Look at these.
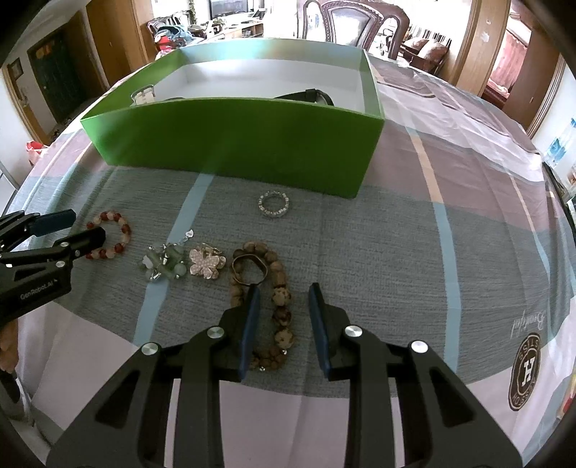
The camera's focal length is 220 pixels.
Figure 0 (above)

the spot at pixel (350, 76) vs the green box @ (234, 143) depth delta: 9.1 cm
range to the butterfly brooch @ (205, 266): 12.9 cm
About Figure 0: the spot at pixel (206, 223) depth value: 15.3 cm
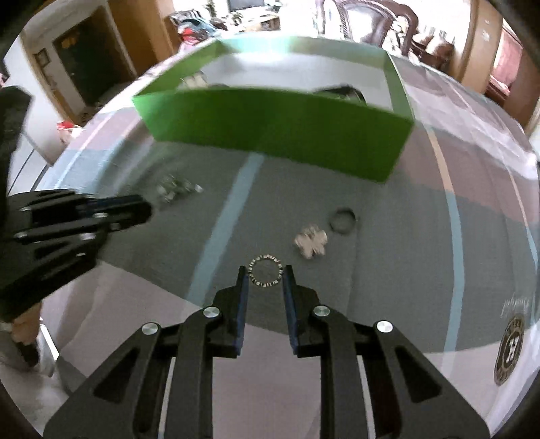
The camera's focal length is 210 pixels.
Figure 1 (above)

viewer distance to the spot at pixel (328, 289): 13.2 cm
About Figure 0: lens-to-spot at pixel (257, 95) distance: 24.4 cm
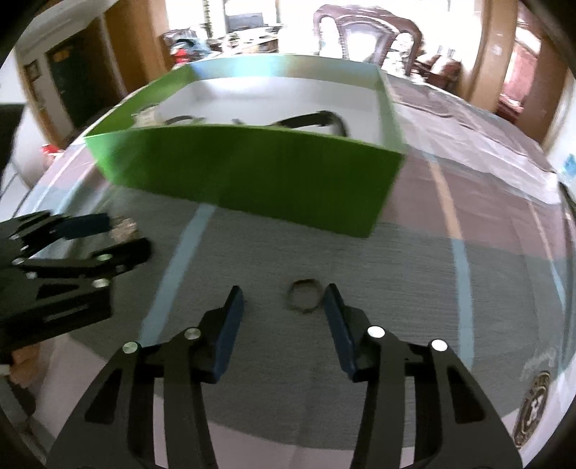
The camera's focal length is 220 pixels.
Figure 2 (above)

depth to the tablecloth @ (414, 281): 12.9 cm
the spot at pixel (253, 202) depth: 15.0 cm
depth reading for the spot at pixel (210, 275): 13.7 cm
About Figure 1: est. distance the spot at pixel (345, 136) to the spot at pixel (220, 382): 19.8 cm
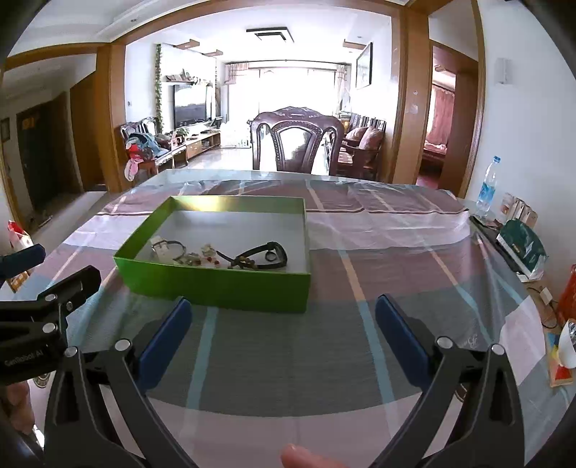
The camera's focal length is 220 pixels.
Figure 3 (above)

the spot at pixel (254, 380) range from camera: 20.0 cm
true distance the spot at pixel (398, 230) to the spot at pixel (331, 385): 38.7 cm
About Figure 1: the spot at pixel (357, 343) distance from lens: 6.4 cm
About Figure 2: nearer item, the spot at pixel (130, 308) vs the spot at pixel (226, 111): the spot at pixel (130, 308)
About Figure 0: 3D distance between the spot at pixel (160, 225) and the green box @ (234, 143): 8.4 cm
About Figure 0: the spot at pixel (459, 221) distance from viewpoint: 15.8 cm
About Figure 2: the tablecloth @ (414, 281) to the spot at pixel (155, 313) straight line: 17.3 cm
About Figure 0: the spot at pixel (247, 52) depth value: 22.8 cm
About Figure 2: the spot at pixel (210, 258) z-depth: 14.4 cm
